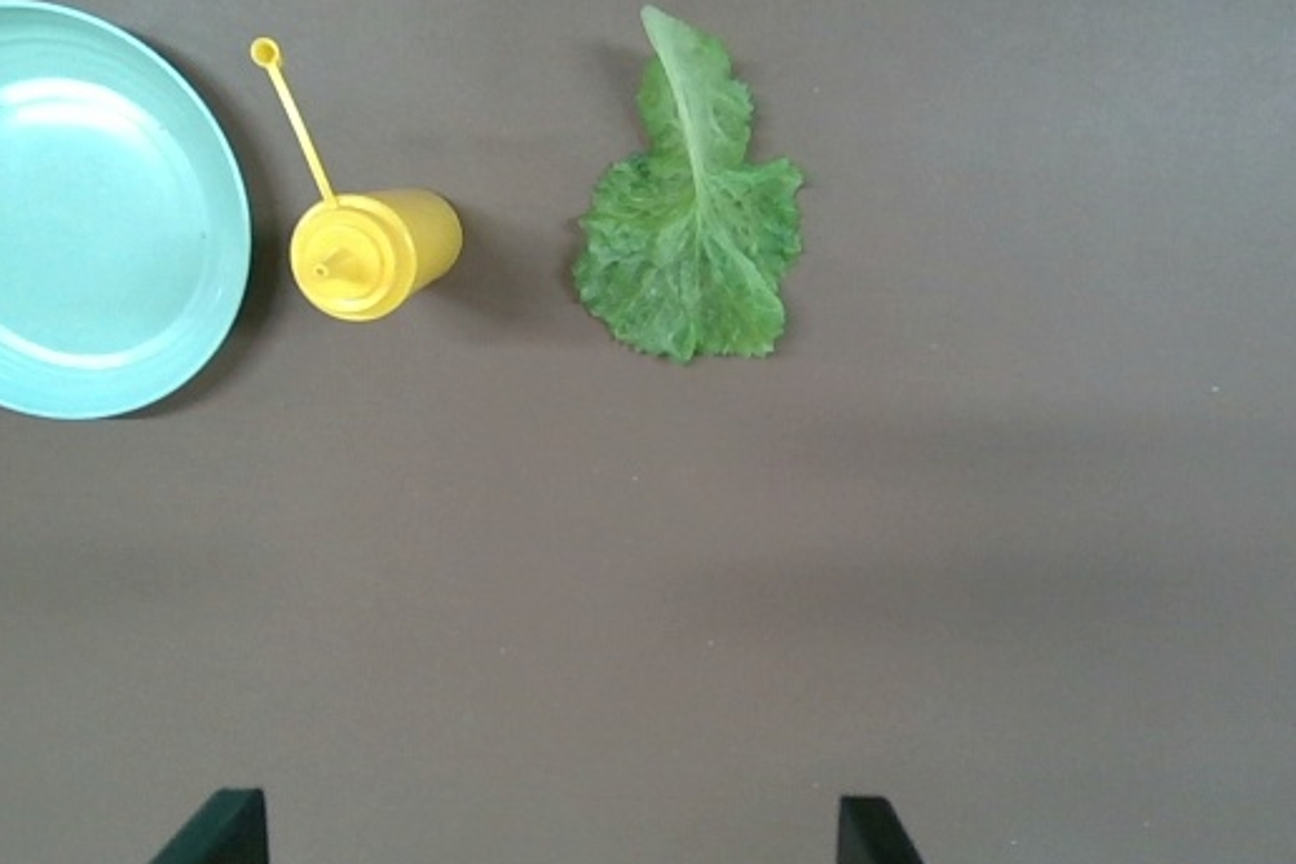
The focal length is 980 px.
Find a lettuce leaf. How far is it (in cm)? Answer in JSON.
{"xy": [689, 227], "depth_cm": 48.1}
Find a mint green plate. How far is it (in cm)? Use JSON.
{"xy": [43, 197], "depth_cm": 48.4}
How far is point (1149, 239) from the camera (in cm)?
50.7
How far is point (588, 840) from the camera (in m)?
0.601
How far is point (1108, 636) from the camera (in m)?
0.570
